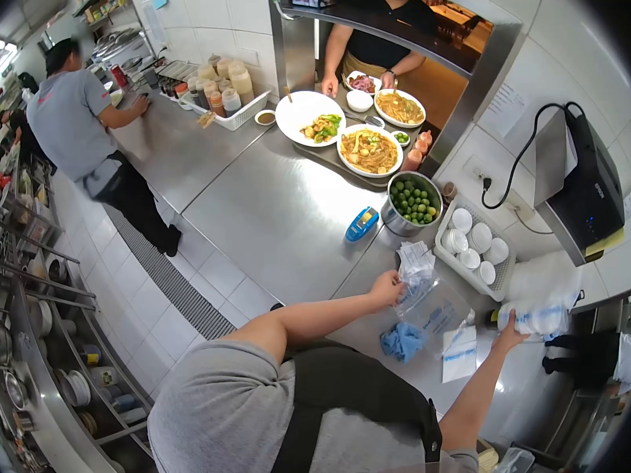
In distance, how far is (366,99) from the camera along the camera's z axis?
880 millimetres

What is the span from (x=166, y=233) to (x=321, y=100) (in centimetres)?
128.6

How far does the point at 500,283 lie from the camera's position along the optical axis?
2.029 ft

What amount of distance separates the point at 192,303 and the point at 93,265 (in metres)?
1.146

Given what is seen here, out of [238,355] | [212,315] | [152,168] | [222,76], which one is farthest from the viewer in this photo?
[212,315]

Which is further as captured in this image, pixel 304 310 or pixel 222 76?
pixel 222 76

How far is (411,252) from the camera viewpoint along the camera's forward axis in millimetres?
669

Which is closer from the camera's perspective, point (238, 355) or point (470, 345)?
point (238, 355)

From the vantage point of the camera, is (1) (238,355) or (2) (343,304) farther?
(2) (343,304)

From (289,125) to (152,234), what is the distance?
127.9cm

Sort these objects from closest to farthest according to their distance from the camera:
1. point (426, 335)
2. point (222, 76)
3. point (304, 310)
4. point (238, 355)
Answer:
point (238, 355)
point (304, 310)
point (426, 335)
point (222, 76)

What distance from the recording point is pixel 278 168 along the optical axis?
2.667ft

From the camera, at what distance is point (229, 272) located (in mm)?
1466

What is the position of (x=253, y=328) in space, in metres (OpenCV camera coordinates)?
(-0.099, 0.150, 0.366)

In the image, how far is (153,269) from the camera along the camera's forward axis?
4.962 feet

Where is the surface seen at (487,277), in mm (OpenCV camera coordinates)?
(544, 122, 616)

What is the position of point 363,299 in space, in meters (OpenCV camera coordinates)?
(0.105, 0.136, 0.512)

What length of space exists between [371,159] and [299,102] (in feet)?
1.175

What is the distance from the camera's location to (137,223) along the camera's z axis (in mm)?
1350

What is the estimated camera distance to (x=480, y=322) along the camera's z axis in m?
0.639

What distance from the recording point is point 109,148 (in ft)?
2.255

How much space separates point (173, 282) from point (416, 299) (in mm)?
1571

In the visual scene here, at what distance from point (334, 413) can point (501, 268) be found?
784 millimetres
